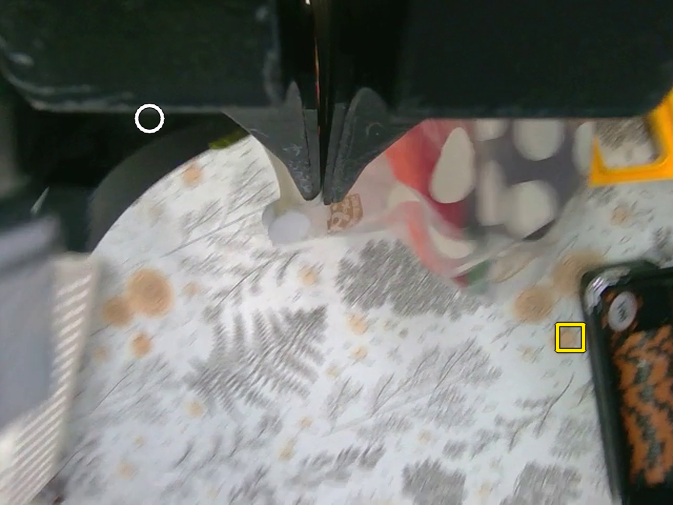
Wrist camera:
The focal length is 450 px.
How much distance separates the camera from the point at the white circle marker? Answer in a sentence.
The point at the white circle marker appears at a camera distance of 0.122 m.
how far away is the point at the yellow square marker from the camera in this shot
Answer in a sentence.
Along the camera's viewing axis, the point at the yellow square marker is 0.368 m out.
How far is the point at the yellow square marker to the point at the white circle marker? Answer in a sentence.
The actual distance between the point at the yellow square marker and the point at the white circle marker is close to 0.358 m.
